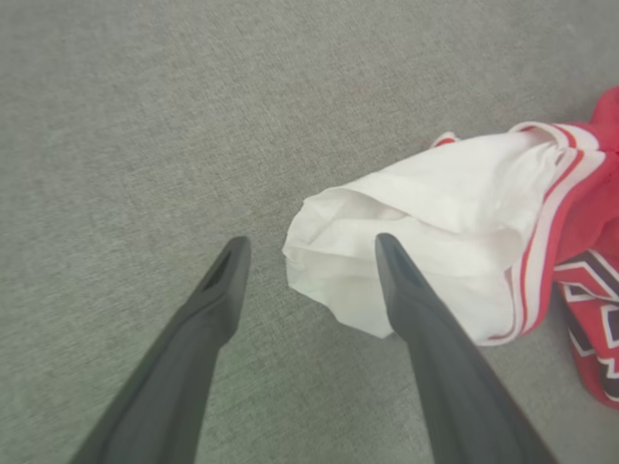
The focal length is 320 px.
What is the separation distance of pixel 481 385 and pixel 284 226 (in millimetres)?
111

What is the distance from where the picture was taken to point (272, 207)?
156mm

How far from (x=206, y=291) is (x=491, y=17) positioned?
10.86 inches

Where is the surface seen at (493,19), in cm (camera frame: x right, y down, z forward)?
(13.7, -15.9, 21.9)

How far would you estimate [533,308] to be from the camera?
129 millimetres

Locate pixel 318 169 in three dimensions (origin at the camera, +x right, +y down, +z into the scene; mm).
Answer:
(5, -33, 165)

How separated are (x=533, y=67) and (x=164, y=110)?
0.801ft

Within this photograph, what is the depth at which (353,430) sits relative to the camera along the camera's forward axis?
0.453 ft

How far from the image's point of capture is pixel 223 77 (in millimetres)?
175

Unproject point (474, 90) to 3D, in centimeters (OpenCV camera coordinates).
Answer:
(10.7, -9.2, 19.4)

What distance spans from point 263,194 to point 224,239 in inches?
1.14

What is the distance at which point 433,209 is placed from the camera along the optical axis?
0.134 meters

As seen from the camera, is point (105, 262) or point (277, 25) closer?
point (105, 262)

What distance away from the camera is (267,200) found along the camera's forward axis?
15.7 cm

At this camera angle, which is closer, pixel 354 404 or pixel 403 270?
pixel 403 270

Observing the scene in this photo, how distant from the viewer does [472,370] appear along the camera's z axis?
6.0 centimetres

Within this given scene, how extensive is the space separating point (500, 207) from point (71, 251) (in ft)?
0.606

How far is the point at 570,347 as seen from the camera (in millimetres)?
164

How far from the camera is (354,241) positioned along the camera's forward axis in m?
0.130

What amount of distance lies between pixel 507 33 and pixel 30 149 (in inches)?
11.99

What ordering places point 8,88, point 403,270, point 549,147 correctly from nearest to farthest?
point 403,270 < point 549,147 < point 8,88

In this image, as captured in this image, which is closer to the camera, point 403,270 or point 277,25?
point 403,270

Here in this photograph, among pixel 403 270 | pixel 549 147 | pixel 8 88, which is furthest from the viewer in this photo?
pixel 8 88
